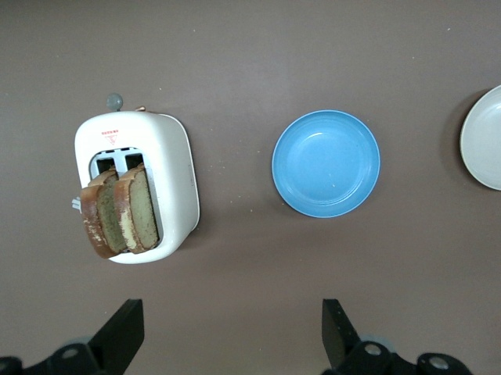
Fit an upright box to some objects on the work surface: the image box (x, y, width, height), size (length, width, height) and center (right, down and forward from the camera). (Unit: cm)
blue plate: [272, 110, 108, 108], [19.4, 19.3, 1.7], [14.0, -4.2, 57.0] cm

